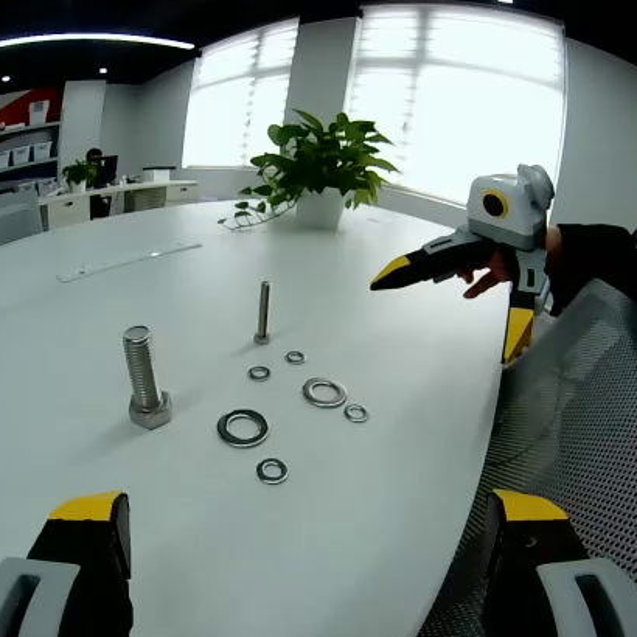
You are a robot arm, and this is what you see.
- If the washer at (246, 414) were turned to face the large bolt at (149, 409), would it be facing to the right or left in the photo?
- Left
- Would a gripper starting at the right edge of the image have less or more risk of hitting the large bolt at (149, 409) than one at the left edge?
- Less
